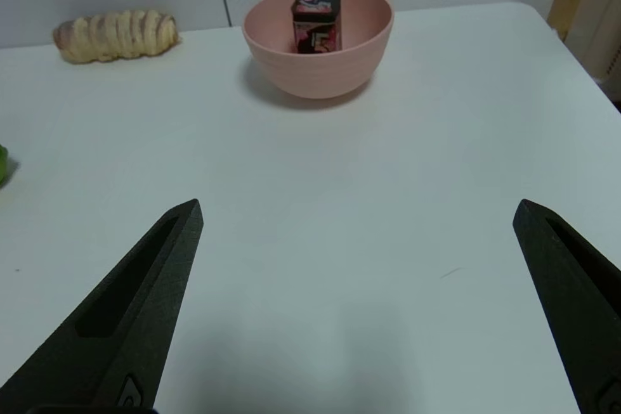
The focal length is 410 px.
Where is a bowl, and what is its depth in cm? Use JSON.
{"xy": [318, 70], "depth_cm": 36.2}
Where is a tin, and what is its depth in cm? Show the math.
Position in the image: (316, 25)
Opposite edges: (293, 26), (340, 26)
Apparent size = 340 − 293 = 47 px
Actual size ≈ 4.6 cm
Depth = focal length × actual size ÷ apparent size = 410 × 4.6 ÷ 47 = 40.1 cm
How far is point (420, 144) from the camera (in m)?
0.386
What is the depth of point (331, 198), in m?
0.351
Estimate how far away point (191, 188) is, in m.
0.371
